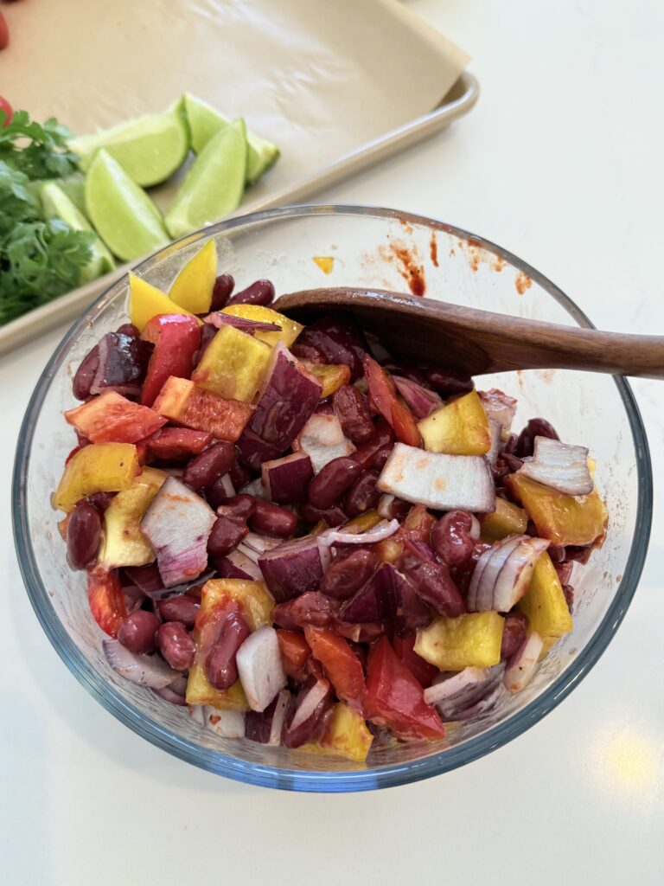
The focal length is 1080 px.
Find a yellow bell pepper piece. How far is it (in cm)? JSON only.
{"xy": [545, 604], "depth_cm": 29.6}
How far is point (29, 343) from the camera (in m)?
0.404
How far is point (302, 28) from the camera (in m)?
0.504
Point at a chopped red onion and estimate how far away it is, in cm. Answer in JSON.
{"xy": [439, 479], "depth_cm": 31.1}
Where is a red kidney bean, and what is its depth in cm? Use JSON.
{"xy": [226, 651], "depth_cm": 28.8}
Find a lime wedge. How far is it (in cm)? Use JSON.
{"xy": [212, 182], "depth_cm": 44.1}
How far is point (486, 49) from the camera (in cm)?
50.6
